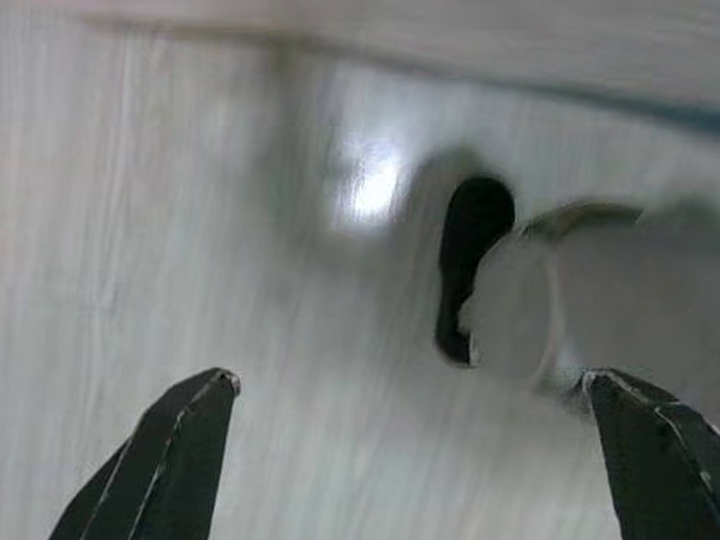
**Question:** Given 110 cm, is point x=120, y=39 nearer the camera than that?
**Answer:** yes

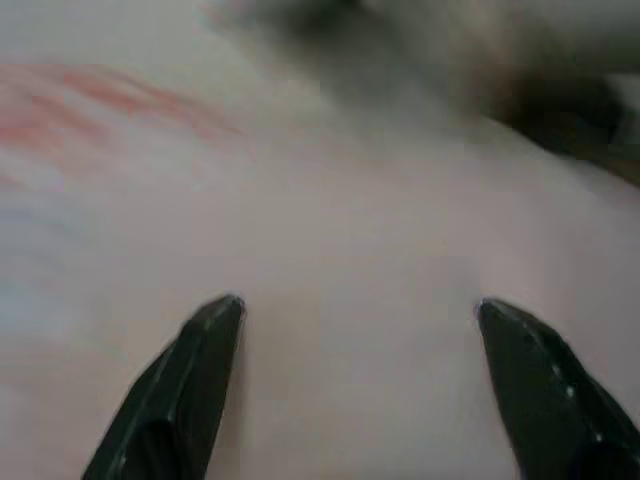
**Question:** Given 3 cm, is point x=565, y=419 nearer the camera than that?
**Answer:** no

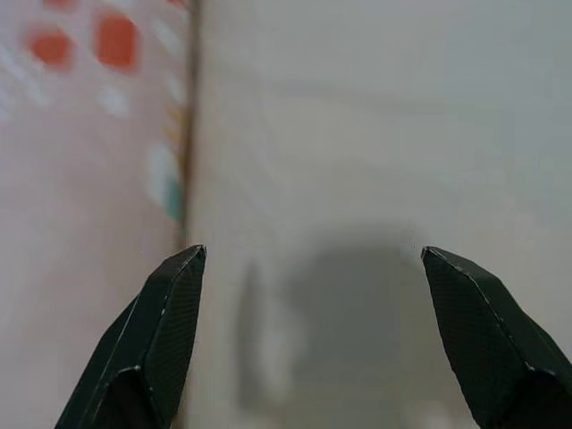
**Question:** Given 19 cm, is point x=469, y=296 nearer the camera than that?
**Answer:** yes

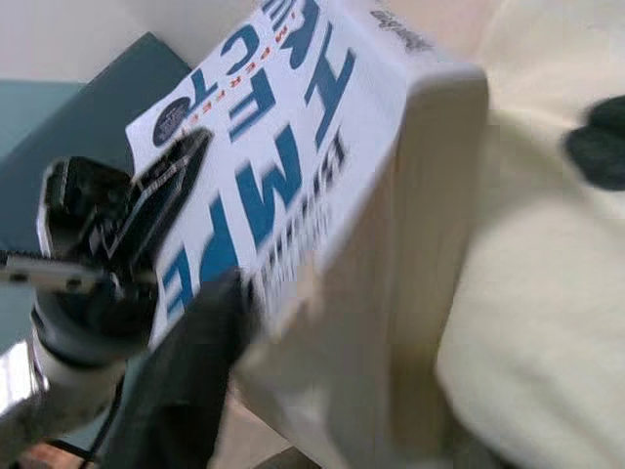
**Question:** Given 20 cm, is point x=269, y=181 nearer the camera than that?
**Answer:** yes

